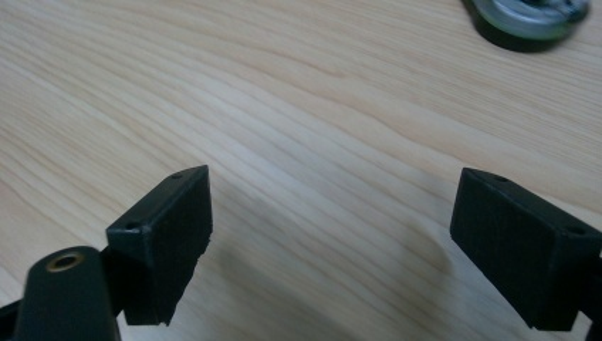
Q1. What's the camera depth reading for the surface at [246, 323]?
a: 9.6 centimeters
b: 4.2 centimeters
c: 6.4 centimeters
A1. a

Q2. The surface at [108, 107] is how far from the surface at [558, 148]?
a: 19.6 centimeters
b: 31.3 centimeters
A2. a

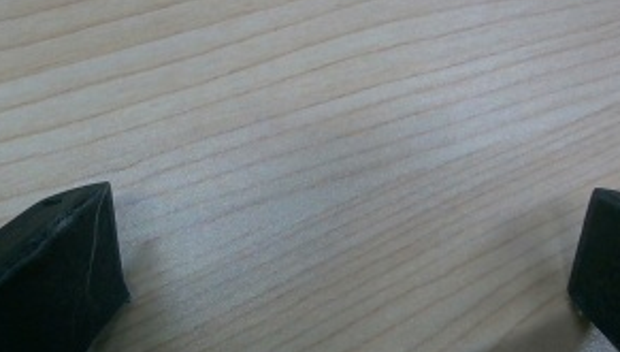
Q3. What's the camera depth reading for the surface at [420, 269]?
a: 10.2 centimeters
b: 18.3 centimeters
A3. a

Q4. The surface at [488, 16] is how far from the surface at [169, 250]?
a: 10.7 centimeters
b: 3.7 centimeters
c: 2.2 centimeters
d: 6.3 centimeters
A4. a

